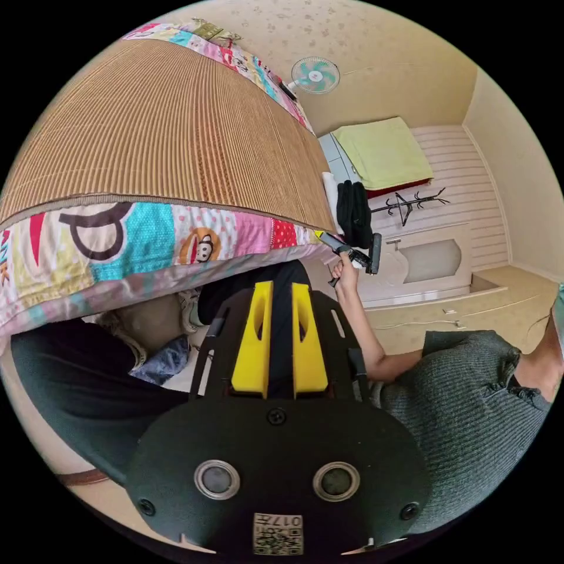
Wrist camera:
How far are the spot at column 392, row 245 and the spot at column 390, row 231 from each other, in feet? Approx. 0.6 feet
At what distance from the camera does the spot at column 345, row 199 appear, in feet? Approx. 2.4 feet
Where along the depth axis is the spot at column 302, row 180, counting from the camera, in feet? Approx. 1.8 feet
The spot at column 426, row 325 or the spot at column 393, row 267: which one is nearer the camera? The spot at column 426, row 325
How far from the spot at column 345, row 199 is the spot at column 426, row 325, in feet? Approx. 3.1 feet
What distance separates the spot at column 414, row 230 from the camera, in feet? Approx. 4.9 feet
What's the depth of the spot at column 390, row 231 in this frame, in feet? Approx. 5.4 feet
